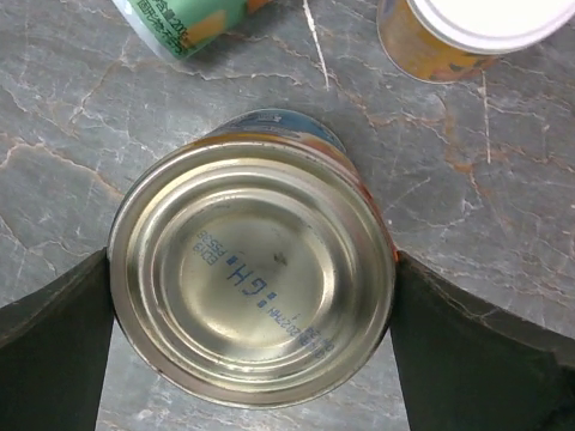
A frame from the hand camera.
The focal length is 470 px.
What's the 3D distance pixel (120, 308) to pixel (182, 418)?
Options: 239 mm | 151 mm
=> 151 mm
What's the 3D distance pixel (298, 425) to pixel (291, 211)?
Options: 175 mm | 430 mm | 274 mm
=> 175 mm
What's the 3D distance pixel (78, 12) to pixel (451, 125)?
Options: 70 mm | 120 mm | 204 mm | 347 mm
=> 204 mm
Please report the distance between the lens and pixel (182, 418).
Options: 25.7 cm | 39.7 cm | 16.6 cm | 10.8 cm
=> 25.7 cm
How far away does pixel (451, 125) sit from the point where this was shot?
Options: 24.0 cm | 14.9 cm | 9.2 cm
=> 24.0 cm
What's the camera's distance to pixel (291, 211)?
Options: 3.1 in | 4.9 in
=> 4.9 in
